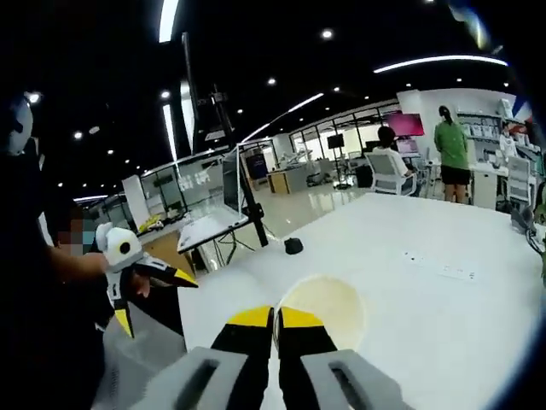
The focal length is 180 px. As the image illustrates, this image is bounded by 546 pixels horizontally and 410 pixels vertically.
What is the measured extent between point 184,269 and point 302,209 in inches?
99.38

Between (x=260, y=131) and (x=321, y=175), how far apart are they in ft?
7.716

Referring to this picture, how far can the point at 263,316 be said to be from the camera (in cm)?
9.0

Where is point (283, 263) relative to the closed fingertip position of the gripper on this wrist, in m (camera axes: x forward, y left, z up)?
(0.448, -0.020, -0.085)

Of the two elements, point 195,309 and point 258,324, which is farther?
point 195,309

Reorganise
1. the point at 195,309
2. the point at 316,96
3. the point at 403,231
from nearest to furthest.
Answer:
the point at 195,309
the point at 403,231
the point at 316,96

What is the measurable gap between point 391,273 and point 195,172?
633.6cm

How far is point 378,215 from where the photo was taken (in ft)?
2.361

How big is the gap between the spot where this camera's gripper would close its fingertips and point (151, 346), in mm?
357

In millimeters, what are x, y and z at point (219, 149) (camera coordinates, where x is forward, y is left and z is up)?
(5563, 1840, 2426)

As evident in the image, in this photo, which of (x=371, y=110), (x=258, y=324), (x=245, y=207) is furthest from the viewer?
(x=371, y=110)

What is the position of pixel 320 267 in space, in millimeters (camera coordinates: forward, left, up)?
(501, -135, -138)

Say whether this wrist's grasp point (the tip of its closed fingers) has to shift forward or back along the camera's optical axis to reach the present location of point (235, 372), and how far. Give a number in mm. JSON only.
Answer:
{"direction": "back", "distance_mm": 85}

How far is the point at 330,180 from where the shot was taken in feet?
17.021

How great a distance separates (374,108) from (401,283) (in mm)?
5856

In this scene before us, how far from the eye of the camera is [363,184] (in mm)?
3868

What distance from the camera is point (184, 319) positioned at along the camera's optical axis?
39.9 cm

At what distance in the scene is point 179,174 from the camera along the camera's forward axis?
543.7cm

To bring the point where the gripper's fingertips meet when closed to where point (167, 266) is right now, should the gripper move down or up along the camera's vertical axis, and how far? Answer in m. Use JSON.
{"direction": "down", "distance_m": 0.033}

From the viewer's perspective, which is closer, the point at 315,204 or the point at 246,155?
the point at 315,204

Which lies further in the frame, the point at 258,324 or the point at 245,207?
the point at 245,207

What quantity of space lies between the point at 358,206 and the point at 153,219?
2.339 meters

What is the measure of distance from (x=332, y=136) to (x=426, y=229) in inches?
169.90

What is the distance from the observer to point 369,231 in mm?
614

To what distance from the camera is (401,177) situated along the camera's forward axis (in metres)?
1.587

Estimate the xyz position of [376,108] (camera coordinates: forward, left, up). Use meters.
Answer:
(3.982, -3.101, 3.402)

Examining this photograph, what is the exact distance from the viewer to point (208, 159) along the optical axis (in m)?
5.695
